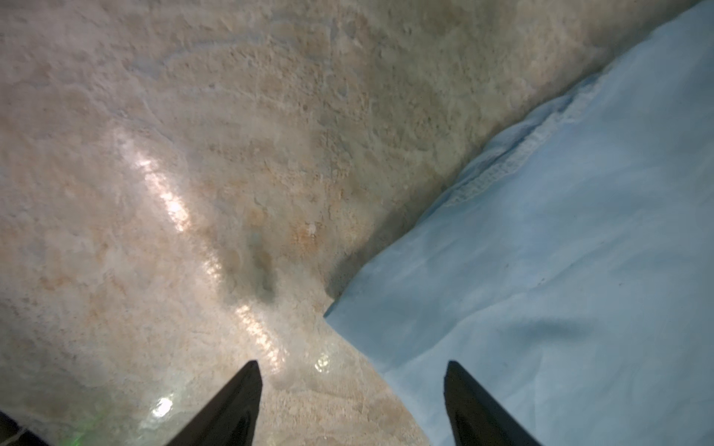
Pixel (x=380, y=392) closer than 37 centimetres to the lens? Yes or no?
Yes.

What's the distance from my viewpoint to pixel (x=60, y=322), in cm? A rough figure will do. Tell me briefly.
Pixel (x=60, y=322) appears at a camera distance of 10 centimetres.

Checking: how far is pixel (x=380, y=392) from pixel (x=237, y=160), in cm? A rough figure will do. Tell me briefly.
Taking depth into account, pixel (x=380, y=392) and pixel (x=237, y=160) are 14 centimetres apart.

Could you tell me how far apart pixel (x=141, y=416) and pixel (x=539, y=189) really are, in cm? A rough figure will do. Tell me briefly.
The direct distance between pixel (x=141, y=416) and pixel (x=539, y=189) works out to 22 centimetres.

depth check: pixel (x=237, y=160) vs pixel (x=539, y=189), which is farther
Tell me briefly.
Ranking pixel (x=237, y=160) and pixel (x=539, y=189) by depth, the farther comes out as pixel (x=539, y=189).

